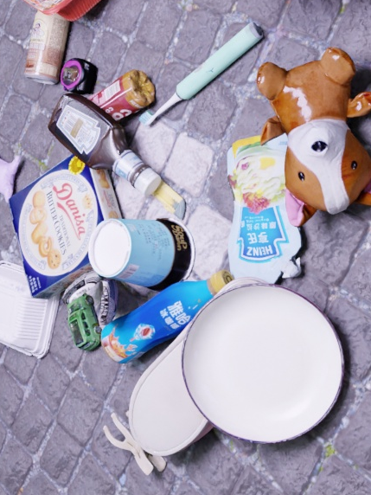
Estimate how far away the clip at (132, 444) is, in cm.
110.8
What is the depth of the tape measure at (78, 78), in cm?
127.6
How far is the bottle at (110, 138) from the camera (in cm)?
116.2
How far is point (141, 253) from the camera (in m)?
1.039
